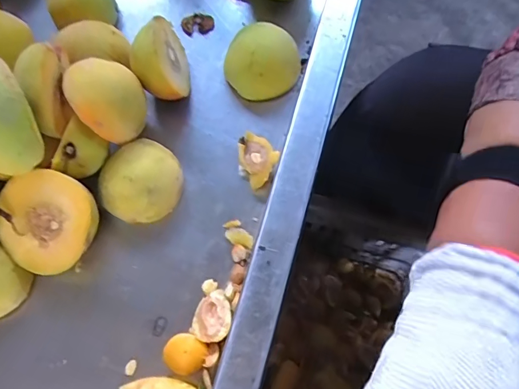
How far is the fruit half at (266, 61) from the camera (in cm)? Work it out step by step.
Endpoints: (262, 21), (262, 101)
Physical span ≈ 6.5 cm
Apparent span = 101 - 21 = 80 px
Focal length ≈ 430 px
Depth = focal length × physical span / apparent span = 430 × 6.5 / 80 = 34.9 cm
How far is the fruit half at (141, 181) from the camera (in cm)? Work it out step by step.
Endpoints: (98, 180), (183, 180)
Physical span ≈ 6.5 cm
Apparent span = 183 - 98 = 85 px
Depth = focal length × physical span / apparent span = 430 × 6.5 / 85 = 32.9 cm
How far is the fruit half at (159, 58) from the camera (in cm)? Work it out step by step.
Endpoints: (149, 20), (187, 96)
Physical span ≈ 6.7 cm
Apparent span = √((187 - 149)² + (96 - 20)²) = 85 px
Depth = focal length × physical span / apparent span = 430 × 6.7 / 85 = 33.9 cm
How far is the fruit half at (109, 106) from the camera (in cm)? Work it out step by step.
Endpoints: (106, 60), (106, 140)
Physical span ≈ 5.8 cm
Apparent span = 140 - 60 = 80 px
Depth = focal length × physical span / apparent span = 430 × 5.8 / 80 = 31.2 cm
